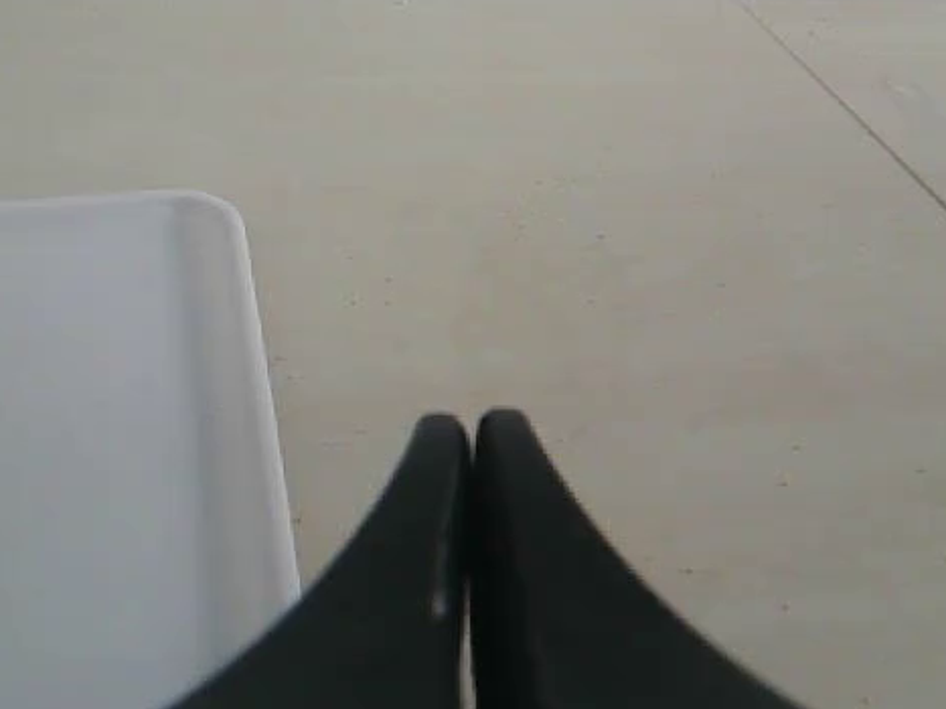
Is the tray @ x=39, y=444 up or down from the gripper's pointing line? down
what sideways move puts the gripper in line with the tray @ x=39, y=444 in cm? 14.4 to the left
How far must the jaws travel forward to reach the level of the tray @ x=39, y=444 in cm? 19.0
